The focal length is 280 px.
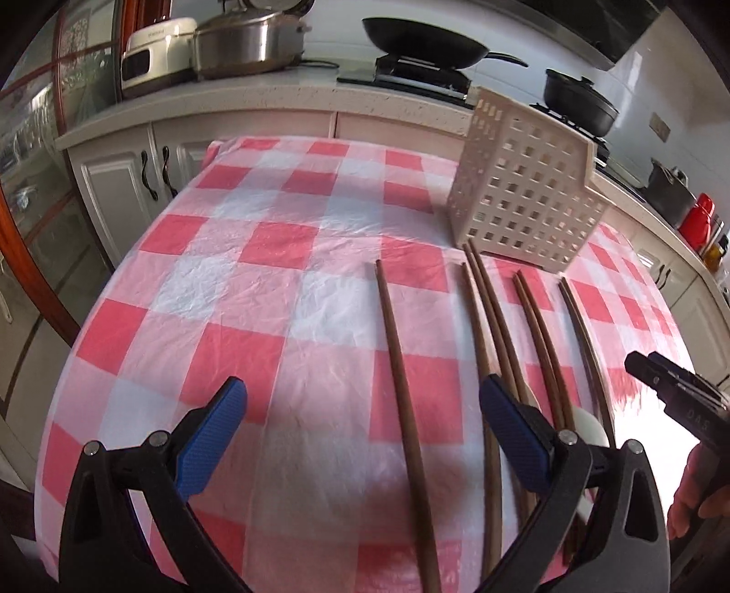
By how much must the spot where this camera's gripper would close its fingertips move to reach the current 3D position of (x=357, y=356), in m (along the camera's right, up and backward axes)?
(-0.004, 0.001, -0.040)

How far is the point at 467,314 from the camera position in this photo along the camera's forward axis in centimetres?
20.5

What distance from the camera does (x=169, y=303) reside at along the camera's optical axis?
17.3 cm

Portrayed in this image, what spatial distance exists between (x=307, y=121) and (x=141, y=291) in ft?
1.186

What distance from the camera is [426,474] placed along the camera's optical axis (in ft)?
0.423

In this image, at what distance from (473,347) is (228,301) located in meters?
0.176

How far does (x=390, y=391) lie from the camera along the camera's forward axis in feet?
0.521

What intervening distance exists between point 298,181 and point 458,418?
11.29 inches

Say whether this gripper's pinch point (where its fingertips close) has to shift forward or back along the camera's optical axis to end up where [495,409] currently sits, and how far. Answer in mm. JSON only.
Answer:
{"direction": "back", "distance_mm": 32}

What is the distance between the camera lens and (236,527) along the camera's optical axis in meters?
0.095

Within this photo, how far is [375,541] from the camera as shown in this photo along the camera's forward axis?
0.103 metres

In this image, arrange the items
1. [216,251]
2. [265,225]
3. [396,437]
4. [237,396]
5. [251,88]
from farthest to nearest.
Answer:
[251,88], [265,225], [216,251], [396,437], [237,396]

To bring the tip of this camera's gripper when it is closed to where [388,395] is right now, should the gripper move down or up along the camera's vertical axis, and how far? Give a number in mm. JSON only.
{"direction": "down", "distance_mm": 20}

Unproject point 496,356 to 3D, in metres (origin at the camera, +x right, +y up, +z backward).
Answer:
(0.095, -0.040, -0.184)

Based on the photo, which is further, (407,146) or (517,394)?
(407,146)

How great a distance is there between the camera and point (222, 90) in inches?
12.58

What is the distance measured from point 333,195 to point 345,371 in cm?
19.8

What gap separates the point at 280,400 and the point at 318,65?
92.1 cm

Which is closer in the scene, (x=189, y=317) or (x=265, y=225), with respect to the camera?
(x=189, y=317)

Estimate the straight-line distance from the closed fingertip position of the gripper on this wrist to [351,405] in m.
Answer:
0.032

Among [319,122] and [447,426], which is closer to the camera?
[447,426]

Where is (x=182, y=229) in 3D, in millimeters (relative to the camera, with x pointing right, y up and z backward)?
(-174, 68, -225)

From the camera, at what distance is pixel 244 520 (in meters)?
0.099

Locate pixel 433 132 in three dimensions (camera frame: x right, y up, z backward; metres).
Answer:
(0.108, 0.264, -0.377)

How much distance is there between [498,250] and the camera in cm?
25.0

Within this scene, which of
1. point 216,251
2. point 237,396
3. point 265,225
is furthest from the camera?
point 265,225

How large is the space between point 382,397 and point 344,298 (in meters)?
0.075
